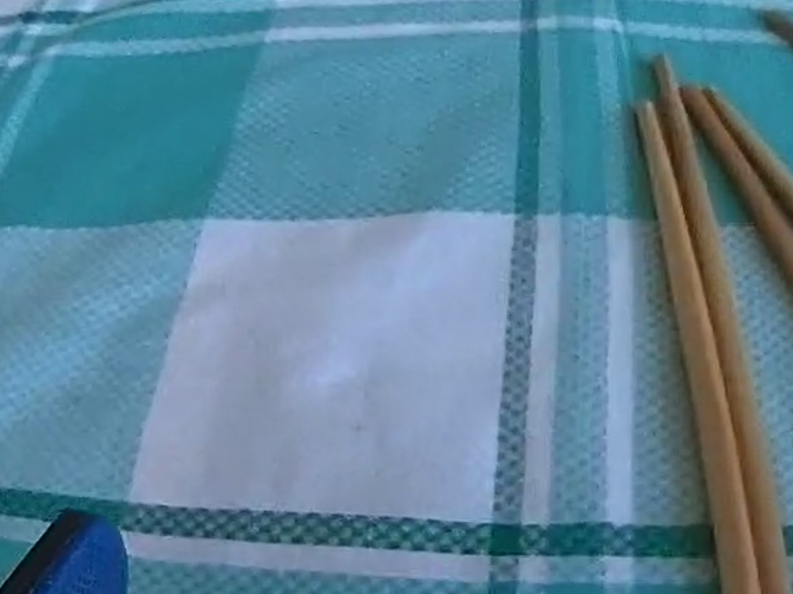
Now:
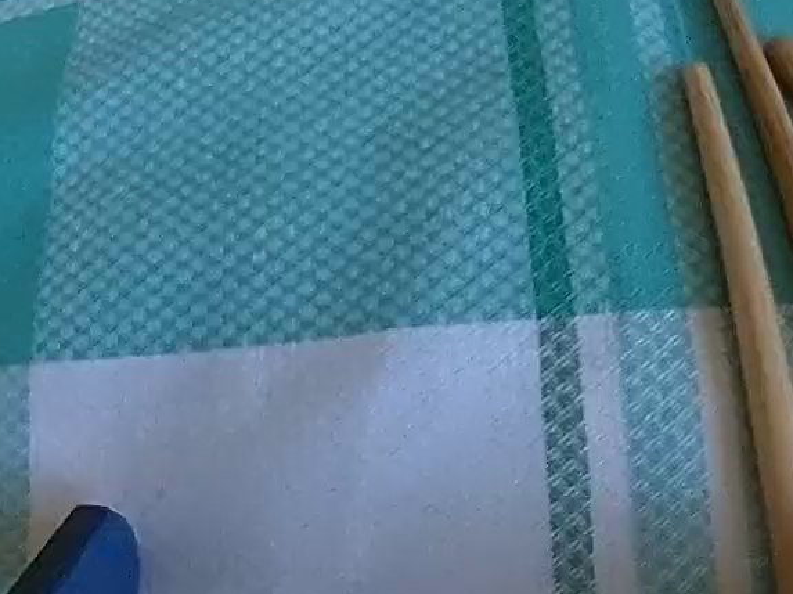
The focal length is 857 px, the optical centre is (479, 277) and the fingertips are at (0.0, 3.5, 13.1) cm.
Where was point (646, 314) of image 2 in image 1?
[581, 216]
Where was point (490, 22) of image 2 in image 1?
[512, 71]
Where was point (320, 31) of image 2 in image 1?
[410, 69]
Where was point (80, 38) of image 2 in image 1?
[262, 60]
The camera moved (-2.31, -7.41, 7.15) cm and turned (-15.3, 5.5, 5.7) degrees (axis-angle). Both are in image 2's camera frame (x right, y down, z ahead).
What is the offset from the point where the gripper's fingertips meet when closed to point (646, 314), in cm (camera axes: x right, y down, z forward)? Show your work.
In image 1: (581, 216)
Lens distortion: small
With the camera's turn undone = (581, 216) rotated by (15.3, -5.5, -5.7) degrees = (483, -29)
Parallax in y = -29 − 314 = -343 px
Pixels from centre = -29 − 277 = -306 px
Depth = (focal length × move down − pixels from centre × move ahead) / parallax = (857 × (-7.41) − (-306) × 7.15) / (-343) = (-6350.37 − (-2187.9)) / (-343) = -4162.47 / (-343) = 12.1 cm
Right of the camera = (x − centre x) × depth / focal length = (646 − 479) × 12.1 / 857 = 2.4 cm
Down from the camera = (y − centre y) × depth / focal length = (314 − 277) × 12.1 / 857 = 0.5 cm
Offset = (right, down, depth) − fingertips = (2.4, 0.5, 12.1) − (0.0, 3.5, 13.1) = (2.4, -3.0, -1.0) cm
If I closed now, would that point be between the fingertips? no
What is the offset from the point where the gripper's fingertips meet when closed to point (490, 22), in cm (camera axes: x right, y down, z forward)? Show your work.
In image 1: (512, 71)
Lens distortion: small
With the camera's turn undone = (512, 71) rotated by (15.3, -5.5, -5.7) degrees = (393, -193)
Parallax in y = -193 − 22 = -215 px
Pixels from centre = -193 − 277 = -470 px
Depth = (focal length × move down − pixels from centre × move ahead) / parallax = (857 × (-7.41) − (-470) × 7.15) / (-215) = (-6350.37 − (-3360.5)) / (-215) = -2989.87 / (-215) = 13.9 cm
Right of the camera ≈ 0.2 cm
Down from the camera ≈ -4.3 cm
Offset = (right, down, depth) − fingertips = (0.2, -4.3, 13.9) − (0.0, 3.5, 13.1) = (0.2, -7.8, 0.8) cm
If I closed now, would that point be between the fingertips? no
